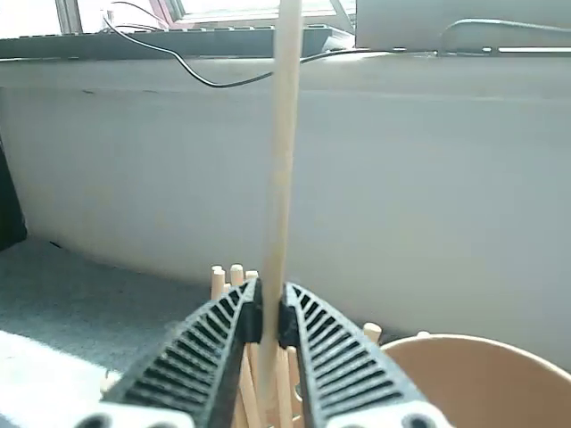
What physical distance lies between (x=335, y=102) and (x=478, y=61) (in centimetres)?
11.9

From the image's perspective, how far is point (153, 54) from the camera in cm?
37.7

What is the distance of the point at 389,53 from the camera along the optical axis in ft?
0.987

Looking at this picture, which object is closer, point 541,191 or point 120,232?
point 541,191

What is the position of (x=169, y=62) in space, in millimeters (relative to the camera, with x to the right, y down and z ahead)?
(-117, -140, 372)

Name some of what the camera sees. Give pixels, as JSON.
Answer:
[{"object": "chopstick", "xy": [284, 160]}]

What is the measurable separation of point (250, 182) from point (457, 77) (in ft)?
0.736

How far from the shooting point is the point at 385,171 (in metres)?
0.357

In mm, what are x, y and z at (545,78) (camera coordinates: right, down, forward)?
(163, -89, 263)

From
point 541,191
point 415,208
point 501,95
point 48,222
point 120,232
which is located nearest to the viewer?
point 501,95

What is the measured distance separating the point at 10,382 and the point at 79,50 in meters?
0.329

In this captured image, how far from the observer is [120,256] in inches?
22.37

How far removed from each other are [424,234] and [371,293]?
89 millimetres

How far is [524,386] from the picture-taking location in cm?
12.9

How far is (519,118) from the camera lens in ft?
0.968

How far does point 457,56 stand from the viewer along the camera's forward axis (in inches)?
10.98

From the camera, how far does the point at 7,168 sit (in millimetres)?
608

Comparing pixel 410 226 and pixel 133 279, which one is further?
pixel 133 279
